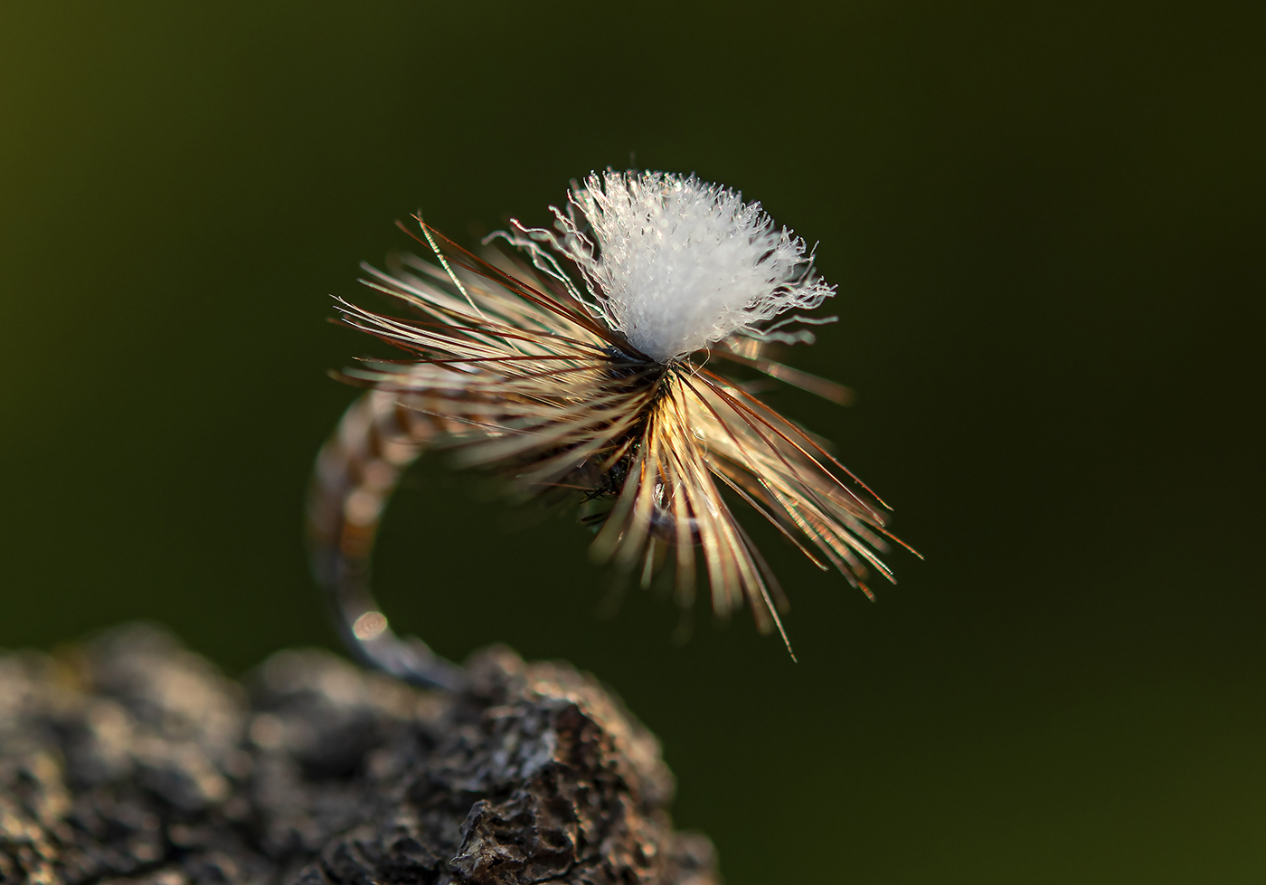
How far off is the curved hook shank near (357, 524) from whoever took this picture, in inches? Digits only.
1.3
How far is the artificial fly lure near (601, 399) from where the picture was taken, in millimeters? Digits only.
25
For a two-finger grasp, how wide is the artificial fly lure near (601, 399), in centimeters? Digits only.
1.2
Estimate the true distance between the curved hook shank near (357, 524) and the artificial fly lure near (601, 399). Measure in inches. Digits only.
0.5
